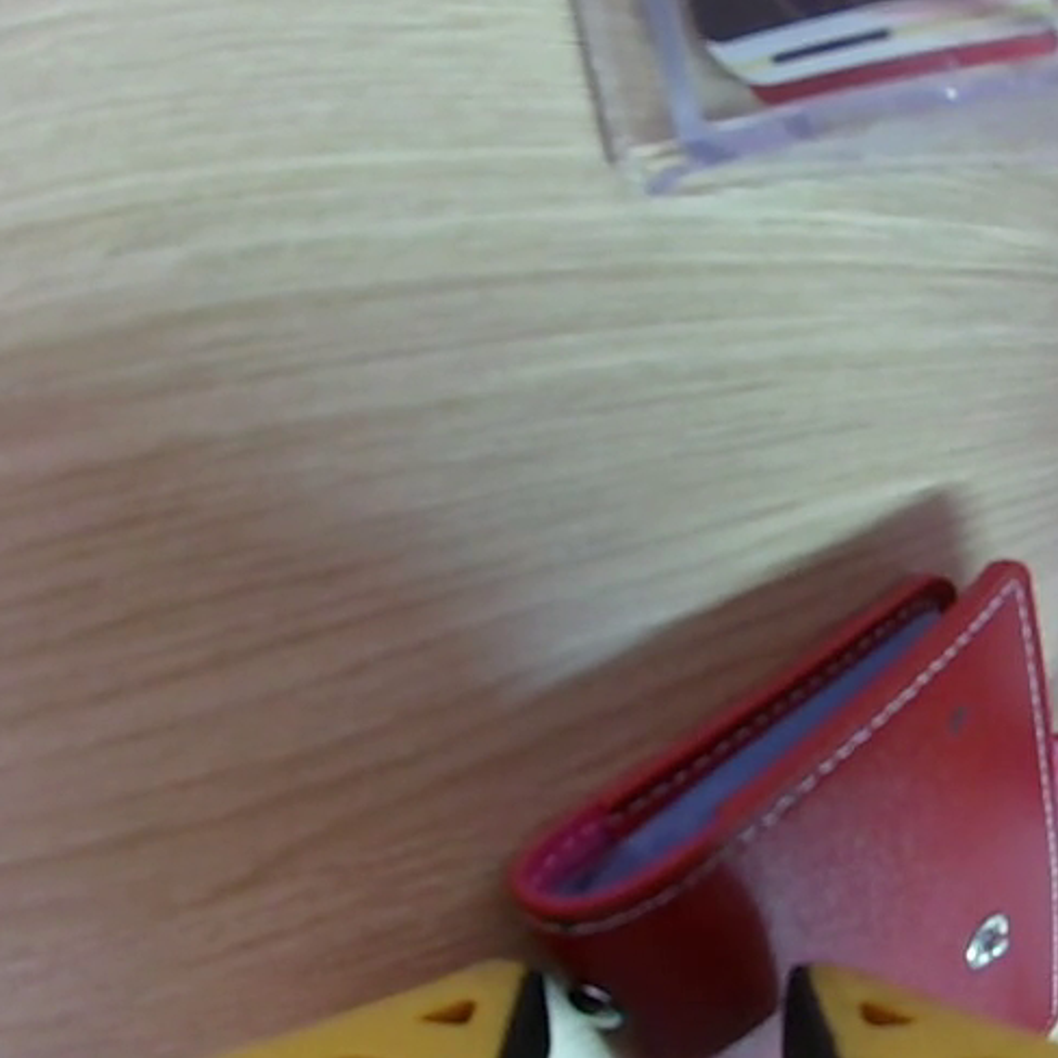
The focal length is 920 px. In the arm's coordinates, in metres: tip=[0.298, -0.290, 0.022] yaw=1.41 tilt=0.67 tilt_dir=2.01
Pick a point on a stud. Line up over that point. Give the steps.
Stud: pixel (985, 939)
Where the gripper would land: (673, 995)
Offset right in the image ≈ 0.054 m
Offset up in the image ≈ -0.013 m (as if seen from straight overhead; perspective puts the point's pixel above the landing spot)
Image right, in the arm's axes = (cos(yaw), sin(yaw)) = (cos(1.41), sin(1.41)) = (0.160, 0.987)
Image up, in the arm's axes = (-sin(yaw), cos(yaw)) = (-0.987, 0.160)
Move = offset right * image right + offset up * image up = 0.054 * (0.160, 0.987) + (-0.013) * (-0.987, 0.160) = (0.021, 0.051) m
Target = tip + move = (0.298, -0.290) + (0.021, 0.051) = (0.319, -0.239) m
Length of the move = sqrt(0.021^2 + 0.051^2) = 0.055 m
Lined up before moving (within 0.02 m)? 0.055 >= 0.02, so no
